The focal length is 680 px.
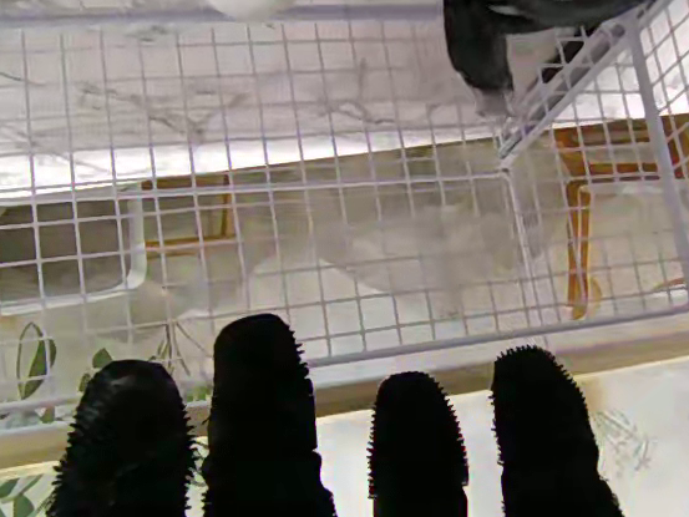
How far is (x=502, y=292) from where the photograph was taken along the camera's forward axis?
0.657m

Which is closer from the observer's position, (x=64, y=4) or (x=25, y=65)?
(x=64, y=4)

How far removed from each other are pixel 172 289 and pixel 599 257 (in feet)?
1.391

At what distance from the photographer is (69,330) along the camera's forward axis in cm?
69.4

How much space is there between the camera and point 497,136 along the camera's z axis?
0.478 m

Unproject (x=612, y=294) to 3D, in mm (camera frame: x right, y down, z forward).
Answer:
(267, 35, 645)

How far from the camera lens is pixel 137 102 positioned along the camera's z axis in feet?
1.282

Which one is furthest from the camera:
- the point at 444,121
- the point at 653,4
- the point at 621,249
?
the point at 621,249

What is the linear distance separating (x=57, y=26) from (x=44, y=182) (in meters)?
0.199

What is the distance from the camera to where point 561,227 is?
0.680 m

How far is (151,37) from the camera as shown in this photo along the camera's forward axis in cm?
33.2

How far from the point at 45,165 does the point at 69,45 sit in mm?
133

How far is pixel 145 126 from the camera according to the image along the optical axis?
416mm

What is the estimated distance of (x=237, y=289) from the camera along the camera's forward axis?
0.686 metres

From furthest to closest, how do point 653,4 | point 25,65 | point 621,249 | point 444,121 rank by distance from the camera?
1. point 621,249
2. point 444,121
3. point 25,65
4. point 653,4

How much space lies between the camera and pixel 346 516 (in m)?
0.597

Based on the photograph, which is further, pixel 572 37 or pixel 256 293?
pixel 256 293

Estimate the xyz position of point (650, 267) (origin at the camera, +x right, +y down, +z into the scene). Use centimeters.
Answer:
(31.1, 0.8, 65.4)

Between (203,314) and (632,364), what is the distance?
55.2cm

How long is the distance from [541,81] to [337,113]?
0.408ft

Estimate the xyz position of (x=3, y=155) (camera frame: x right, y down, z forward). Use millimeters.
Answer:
(-190, -57, 432)

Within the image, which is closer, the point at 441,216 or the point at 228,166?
the point at 228,166

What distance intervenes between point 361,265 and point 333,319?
6.0cm
